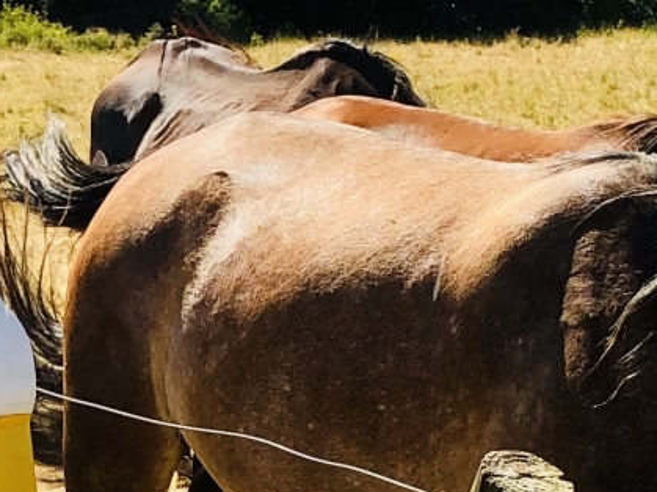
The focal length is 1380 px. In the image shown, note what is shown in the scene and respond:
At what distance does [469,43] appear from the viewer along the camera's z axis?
98.3ft

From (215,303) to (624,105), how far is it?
13937mm

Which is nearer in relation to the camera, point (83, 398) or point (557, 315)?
point (557, 315)

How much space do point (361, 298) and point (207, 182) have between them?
0.74 meters

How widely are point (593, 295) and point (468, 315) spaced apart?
0.84 ft

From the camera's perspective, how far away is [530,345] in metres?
2.64

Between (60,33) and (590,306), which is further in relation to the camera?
(60,33)

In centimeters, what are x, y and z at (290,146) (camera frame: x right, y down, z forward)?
(-10, -25, 352)

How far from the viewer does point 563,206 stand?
2732 millimetres

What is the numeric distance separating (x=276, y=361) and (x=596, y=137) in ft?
4.35

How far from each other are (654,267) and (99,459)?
5.55ft

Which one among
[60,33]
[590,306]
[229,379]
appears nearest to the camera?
[590,306]

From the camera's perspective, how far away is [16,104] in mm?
14764

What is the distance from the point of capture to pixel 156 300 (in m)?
3.47

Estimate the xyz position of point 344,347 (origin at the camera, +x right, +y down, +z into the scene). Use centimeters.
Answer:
(3, 21, 291)

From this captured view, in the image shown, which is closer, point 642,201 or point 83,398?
point 642,201

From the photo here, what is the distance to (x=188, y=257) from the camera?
3.40 m

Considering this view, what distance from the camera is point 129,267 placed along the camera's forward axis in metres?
3.55

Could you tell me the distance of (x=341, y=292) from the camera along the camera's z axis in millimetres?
2948

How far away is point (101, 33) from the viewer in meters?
25.1

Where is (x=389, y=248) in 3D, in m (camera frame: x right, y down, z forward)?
(0.13, 0.00, 2.94)

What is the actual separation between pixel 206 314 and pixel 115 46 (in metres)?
21.5

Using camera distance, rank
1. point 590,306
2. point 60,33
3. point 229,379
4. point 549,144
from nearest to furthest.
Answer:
point 590,306, point 229,379, point 549,144, point 60,33
